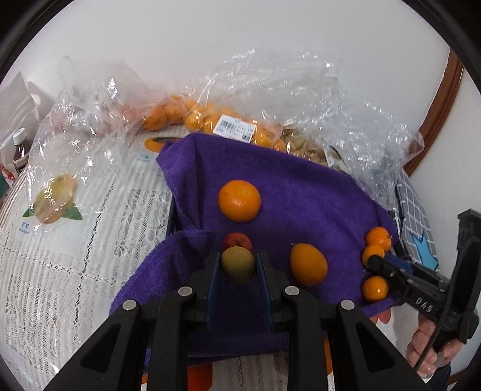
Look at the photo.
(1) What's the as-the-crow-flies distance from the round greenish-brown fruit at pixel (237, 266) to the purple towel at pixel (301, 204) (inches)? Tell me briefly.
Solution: Approximately 5.9 inches.
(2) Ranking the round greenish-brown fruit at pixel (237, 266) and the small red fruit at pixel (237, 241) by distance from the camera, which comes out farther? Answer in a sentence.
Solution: The farther one is the small red fruit.
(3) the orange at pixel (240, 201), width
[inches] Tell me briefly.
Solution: Somewhere near 1.5 inches.
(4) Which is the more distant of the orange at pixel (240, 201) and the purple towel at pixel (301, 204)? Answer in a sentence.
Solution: The purple towel is farther.
